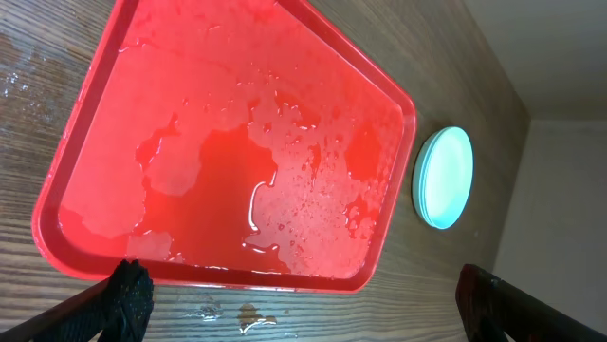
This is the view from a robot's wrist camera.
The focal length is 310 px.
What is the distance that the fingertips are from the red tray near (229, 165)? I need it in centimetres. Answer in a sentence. The gap is 22.2 cm.
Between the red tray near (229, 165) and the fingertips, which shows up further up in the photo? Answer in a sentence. In the photo, the red tray near (229, 165) appears further up.
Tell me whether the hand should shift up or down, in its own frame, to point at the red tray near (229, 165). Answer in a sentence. You'd move down.
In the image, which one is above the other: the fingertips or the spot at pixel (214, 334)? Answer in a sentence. In the image, the fingertips are above the spot at pixel (214, 334).
